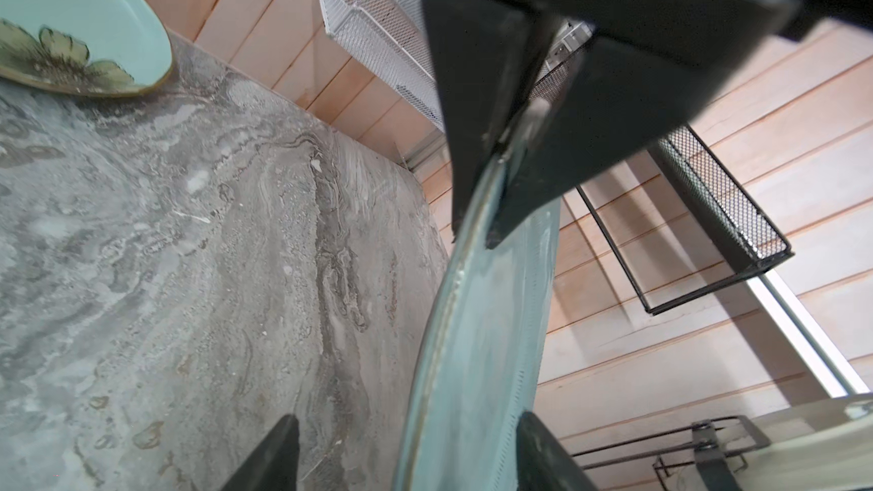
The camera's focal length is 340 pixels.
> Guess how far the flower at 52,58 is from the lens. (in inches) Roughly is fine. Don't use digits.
ten inches
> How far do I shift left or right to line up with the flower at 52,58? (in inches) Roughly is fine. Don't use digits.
left by eleven inches
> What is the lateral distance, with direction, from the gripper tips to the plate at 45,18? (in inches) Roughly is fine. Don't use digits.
left by eleven inches
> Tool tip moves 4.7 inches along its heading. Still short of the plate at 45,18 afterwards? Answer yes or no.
yes
